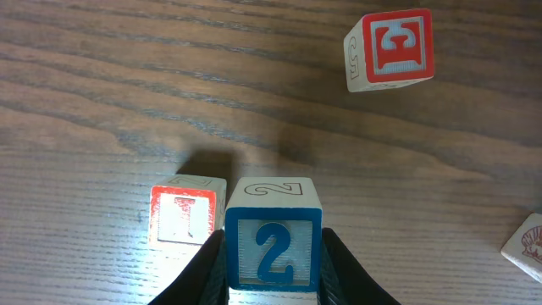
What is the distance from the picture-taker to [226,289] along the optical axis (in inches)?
3.42

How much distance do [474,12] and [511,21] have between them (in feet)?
0.067

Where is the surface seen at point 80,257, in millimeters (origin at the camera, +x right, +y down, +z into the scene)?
(-109, 62, 157)

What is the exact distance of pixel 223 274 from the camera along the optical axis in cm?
8.2

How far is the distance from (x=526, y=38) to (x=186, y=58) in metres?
0.182

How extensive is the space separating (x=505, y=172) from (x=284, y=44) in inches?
5.56

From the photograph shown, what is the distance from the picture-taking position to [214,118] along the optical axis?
15.0cm

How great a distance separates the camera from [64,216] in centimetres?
15.5

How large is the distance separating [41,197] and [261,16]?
6.28 inches

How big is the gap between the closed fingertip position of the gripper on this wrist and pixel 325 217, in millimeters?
68

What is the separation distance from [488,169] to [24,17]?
0.266 m

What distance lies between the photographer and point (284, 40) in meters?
0.147

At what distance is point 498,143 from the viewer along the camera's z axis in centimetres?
15.0

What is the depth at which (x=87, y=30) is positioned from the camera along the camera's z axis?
0.147 m

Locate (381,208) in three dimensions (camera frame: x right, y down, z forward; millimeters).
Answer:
(64, 32, 154)

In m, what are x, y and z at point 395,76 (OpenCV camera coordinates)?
(0.055, -0.032, 0.118)

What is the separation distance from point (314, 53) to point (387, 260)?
0.404 ft

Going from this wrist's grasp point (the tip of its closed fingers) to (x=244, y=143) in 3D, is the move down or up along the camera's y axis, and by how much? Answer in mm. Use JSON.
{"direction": "up", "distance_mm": 39}

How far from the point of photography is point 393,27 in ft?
0.383

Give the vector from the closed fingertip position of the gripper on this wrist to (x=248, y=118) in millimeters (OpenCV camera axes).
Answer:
(-11, -53, 56)

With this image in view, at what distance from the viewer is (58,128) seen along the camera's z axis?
15.1 centimetres

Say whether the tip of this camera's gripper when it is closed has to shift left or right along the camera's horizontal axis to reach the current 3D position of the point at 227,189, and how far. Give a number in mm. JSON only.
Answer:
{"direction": "left", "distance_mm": 23}
